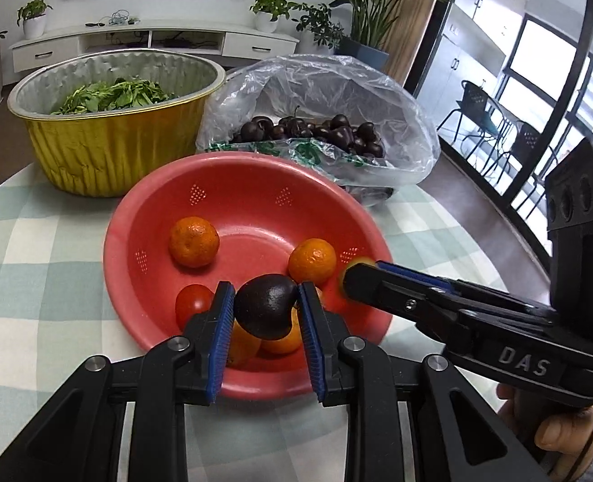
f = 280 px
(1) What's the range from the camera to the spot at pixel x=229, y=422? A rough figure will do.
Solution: around 15 cm
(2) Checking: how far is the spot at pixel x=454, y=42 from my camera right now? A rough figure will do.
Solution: around 195 cm
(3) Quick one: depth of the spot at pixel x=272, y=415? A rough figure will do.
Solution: around 16 cm
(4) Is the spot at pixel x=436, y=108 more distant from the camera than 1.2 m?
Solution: yes
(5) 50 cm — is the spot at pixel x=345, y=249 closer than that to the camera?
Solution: yes
